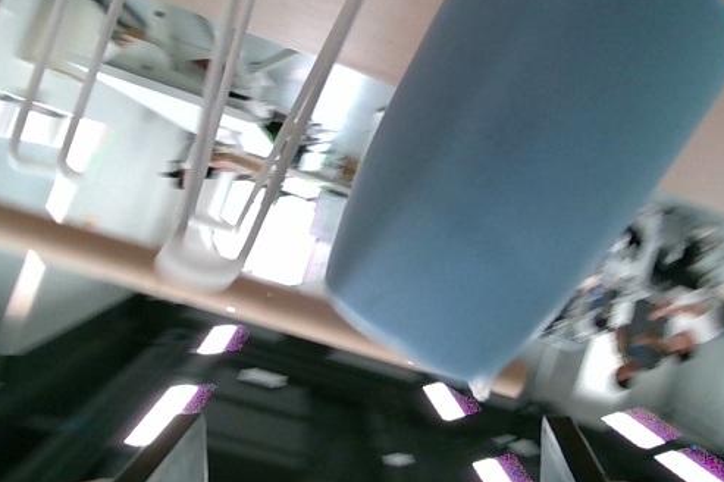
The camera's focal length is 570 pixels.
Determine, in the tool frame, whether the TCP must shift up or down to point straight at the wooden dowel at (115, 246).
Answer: up
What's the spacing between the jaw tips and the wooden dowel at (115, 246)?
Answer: 3.9 in
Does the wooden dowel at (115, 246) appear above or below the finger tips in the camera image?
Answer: above
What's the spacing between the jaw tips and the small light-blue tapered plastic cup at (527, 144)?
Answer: 3.6 in
